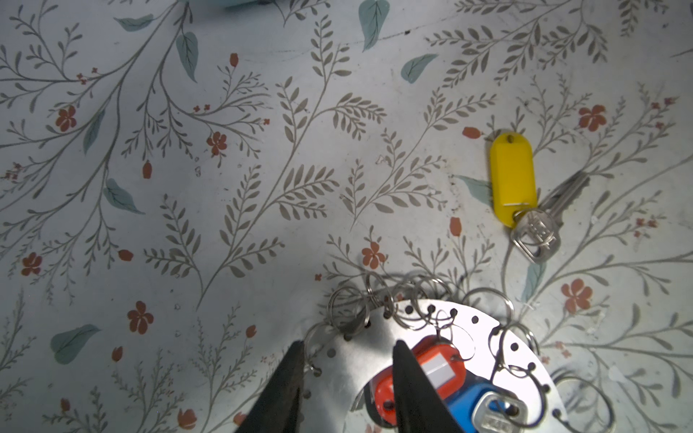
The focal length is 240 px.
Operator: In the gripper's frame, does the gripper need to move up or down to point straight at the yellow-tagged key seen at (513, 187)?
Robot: up
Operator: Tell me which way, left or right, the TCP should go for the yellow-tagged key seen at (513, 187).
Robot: right
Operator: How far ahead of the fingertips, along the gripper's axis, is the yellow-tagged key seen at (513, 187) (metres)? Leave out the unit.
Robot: 0.059
